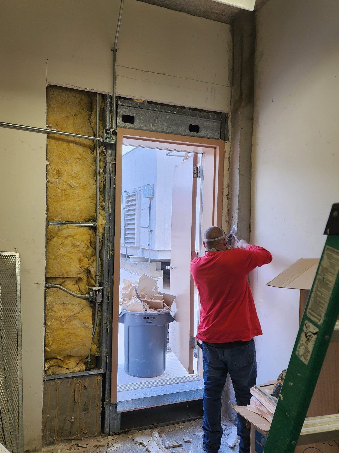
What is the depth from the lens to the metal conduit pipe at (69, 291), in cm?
247.3
